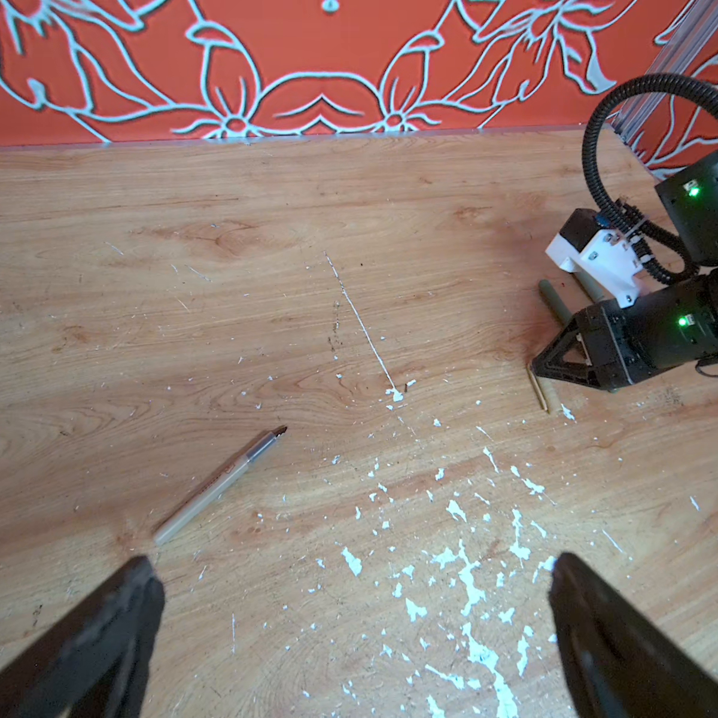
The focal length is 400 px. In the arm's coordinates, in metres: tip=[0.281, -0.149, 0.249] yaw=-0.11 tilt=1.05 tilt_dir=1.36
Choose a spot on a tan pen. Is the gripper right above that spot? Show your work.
Tan pen: pixel (251, 455)
Going straight down, the gripper lands at: (291, 606)
Offset right in the picture ≈ -0.040 m
Offset up in the picture ≈ 0.099 m
Picture right, in the arm's axes = (cos(yaw), sin(yaw)) = (cos(-0.11), sin(-0.11)) = (0.994, -0.110)
Picture up, in the arm's axes = (-sin(yaw), cos(yaw)) = (0.110, 0.994)
Move = offset right × picture right + offset up × picture up = -0.040 × (0.994, -0.110) + 0.099 × (0.110, 0.994) = (-0.029, 0.103) m
Goal = tip + move = (0.281, -0.149) + (-0.029, 0.103) = (0.252, -0.046) m
Length of the move = √((-0.029)² + 0.103²) = 0.107 m
Lined up (within 0.02 m)? 0.107 ≥ 0.02, so no
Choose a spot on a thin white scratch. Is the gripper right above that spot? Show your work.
Thin white scratch: pixel (326, 252)
Going straight down, the gripper lands at: (291, 606)
Offset right in the picture ≈ 0.016 m
Offset up in the picture ≈ 0.322 m
Picture right, in the arm's axes = (cos(yaw), sin(yaw)) = (cos(-0.11), sin(-0.11)) = (0.994, -0.110)
Picture up, in the arm's axes = (-sin(yaw), cos(yaw)) = (0.110, 0.994)
Move = offset right × picture right + offset up × picture up = 0.016 × (0.994, -0.110) + 0.322 × (0.110, 0.994) = (0.051, 0.318) m
Goal = tip + move = (0.281, -0.149) + (0.051, 0.318) = (0.332, 0.169) m
Length of the move = √(0.051² + 0.318²) = 0.322 m
Lined up (within 0.02 m)? 0.322 ≥ 0.02, so no
